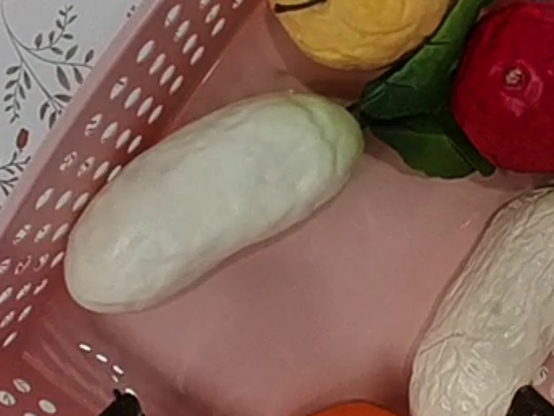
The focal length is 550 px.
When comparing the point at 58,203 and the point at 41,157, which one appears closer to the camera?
the point at 41,157

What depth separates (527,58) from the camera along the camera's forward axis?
17.4 centimetres

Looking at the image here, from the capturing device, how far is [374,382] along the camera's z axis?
24.0 centimetres

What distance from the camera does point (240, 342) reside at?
0.789ft

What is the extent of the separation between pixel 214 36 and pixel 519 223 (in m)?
0.146

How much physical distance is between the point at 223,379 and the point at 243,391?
0.011 meters

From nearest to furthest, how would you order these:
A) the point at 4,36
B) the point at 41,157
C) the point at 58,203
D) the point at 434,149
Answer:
the point at 41,157 < the point at 58,203 < the point at 434,149 < the point at 4,36

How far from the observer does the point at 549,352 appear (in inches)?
7.76

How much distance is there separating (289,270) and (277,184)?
63 mm

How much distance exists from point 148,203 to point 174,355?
0.086m

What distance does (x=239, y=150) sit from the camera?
186mm

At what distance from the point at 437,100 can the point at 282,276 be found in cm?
10.0

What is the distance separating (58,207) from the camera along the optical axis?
0.617ft

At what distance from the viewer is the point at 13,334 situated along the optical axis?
8.69 inches

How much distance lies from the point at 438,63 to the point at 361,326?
0.389 ft

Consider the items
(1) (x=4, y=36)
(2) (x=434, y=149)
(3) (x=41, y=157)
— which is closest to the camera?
(3) (x=41, y=157)

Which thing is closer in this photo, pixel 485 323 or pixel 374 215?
pixel 485 323

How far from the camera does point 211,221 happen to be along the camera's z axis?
188mm

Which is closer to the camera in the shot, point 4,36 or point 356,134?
point 356,134

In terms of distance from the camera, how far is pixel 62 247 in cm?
21.5

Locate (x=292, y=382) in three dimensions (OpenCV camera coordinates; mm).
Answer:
(6, 79, 240)

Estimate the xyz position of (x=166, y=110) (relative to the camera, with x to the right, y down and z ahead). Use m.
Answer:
(-0.047, -0.041, 0.227)

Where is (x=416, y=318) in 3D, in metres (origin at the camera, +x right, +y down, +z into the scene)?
(0.062, 0.051, 0.239)
